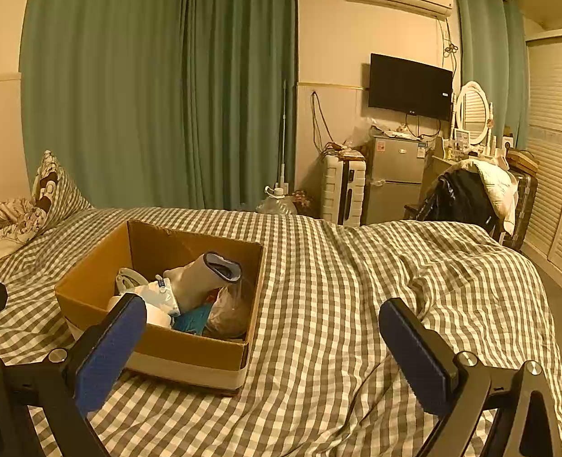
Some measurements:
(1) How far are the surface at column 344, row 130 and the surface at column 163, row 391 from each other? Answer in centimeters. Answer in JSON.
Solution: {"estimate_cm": 214}
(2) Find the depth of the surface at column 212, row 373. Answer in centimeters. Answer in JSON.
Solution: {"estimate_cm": 25}
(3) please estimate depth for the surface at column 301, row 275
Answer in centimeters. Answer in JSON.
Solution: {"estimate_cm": 48}
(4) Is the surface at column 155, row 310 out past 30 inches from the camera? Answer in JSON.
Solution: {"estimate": false}
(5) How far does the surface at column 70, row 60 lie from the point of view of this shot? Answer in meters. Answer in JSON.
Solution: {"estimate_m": 0.78}
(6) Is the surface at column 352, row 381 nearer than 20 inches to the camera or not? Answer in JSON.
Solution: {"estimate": true}
